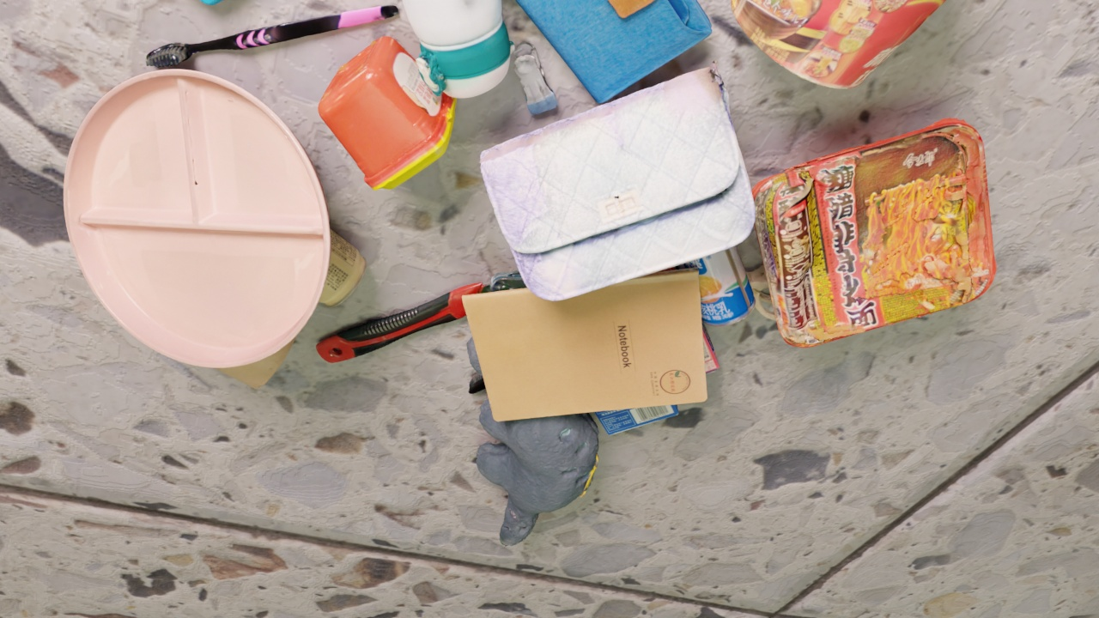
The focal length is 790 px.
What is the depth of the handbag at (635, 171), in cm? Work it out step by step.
Edges: (501, 230), (741, 150)
True size ≈ 19.6 cm
Size in the image = √((741 − 501)² + (230 − 150)²) = 253 px
Distance from the camera = focal length × true size / size in the image = 790 × 19.6 / 253 = 61.2 cm
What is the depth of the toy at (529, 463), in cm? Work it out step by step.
Edges: (513, 419), (513, 545)
True size ≈ 13.8 cm
Size in the image = 545 − 419 = 126 px
Distance from the camera = focal length × true size / size in the image = 790 × 13.8 / 126 = 86.5 cm
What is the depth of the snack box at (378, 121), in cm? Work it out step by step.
Edges: (351, 58), (432, 163)
True size ≈ 9.7 cm
Size in the image = √((432 − 351)² + (163 − 58)²) = 133 px
Distance from the camera = focal length × true size / size in the image = 790 × 9.7 / 133 = 57.6 cm
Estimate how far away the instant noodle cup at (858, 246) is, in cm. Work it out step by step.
Edges: (763, 265), (989, 201)
True size ≈ 19.9 cm
Size in the image = √((989 − 763)² + (265 − 201)²) = 235 px
Distance from the camera = focal length × true size / size in the image = 790 × 19.9 / 235 = 66.9 cm
